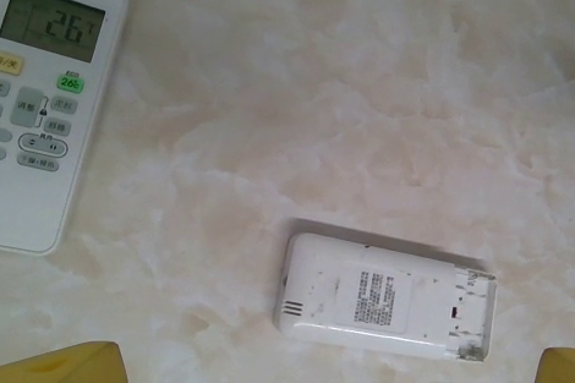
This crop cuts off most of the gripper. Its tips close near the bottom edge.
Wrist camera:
Lateral offset, tool tip to the white remote control in centimeters? Answer: left 13.3 centimetres
To aim the TCP right at the white remote control, is that up or down in the image? Answer: up
how far till the fingertips are even with the white remote control
(Unit: centimeters) Answer: roughly 12.8 centimetres
